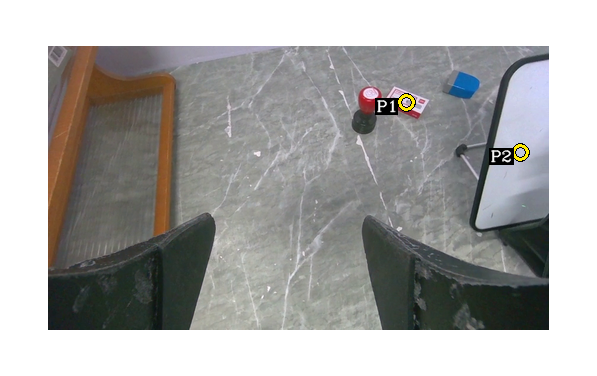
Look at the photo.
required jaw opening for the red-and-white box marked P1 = 4 cm.
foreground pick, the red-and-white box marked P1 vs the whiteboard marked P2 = The whiteboard.
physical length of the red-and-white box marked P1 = 7 cm.
